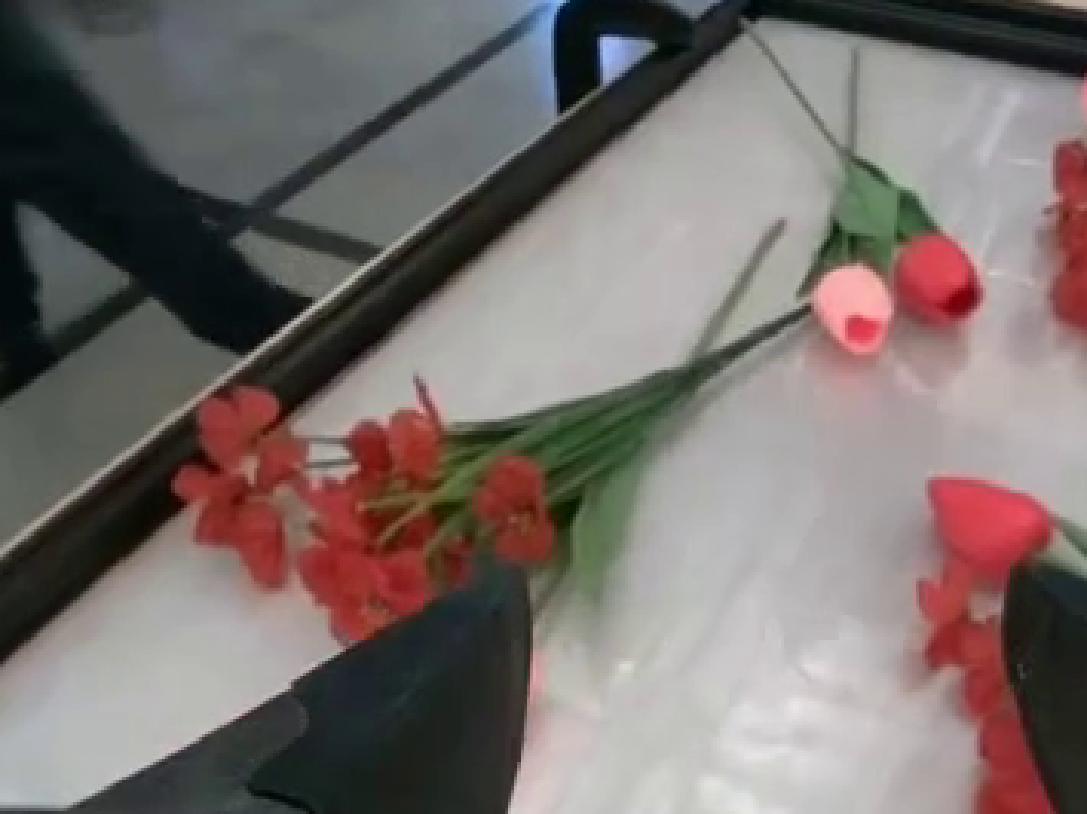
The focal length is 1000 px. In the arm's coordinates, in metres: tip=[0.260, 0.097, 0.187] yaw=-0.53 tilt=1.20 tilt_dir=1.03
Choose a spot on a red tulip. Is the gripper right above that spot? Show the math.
Red tulip: pixel (935, 276)
Going straight down, the gripper lands: below the picture
Gap right in the picture: about 0.106 m
Gap up in the picture: about 0.308 m
Picture right, in the arm's axes = (cos(yaw), sin(yaw)) = (cos(-0.53), sin(-0.53)) = (0.863, -0.506)
Picture up, in the arm's axes = (-sin(yaw), cos(yaw)) = (0.506, 0.863)
Move = gap right * picture right + gap up * picture up = 0.106 * (0.863, -0.506) + 0.308 * (0.506, 0.863) = (0.247, 0.212) m
Target = tip + move = (0.260, 0.097) + (0.247, 0.212) = (0.507, 0.309) m
Length of the move = sqrt(0.247^2 + 0.212^2) = 0.326 m
Lined up (within 0.02 m)? 0.326 >= 0.02, so no
